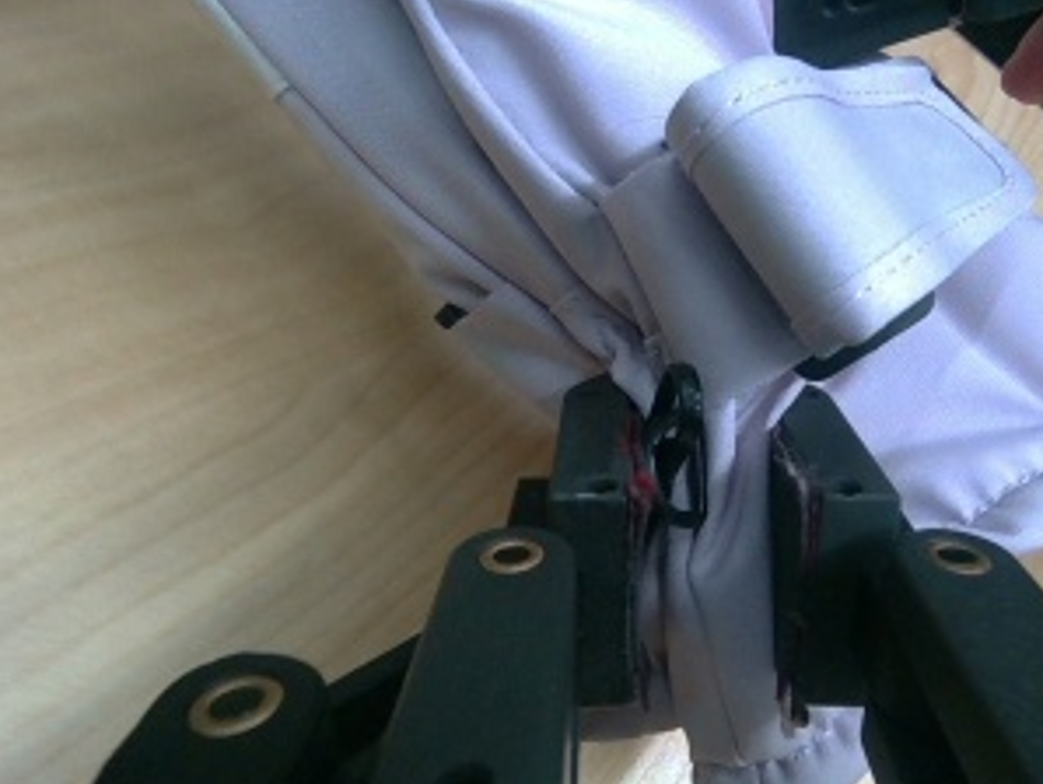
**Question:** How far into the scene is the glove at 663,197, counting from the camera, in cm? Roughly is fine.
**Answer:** 9 centimetres, roughly.

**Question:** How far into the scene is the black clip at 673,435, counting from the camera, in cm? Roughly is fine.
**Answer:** 9 centimetres, roughly.

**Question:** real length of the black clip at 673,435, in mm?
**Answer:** around 19 millimetres

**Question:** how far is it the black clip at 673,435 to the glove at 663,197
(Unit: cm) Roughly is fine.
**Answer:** 3 centimetres

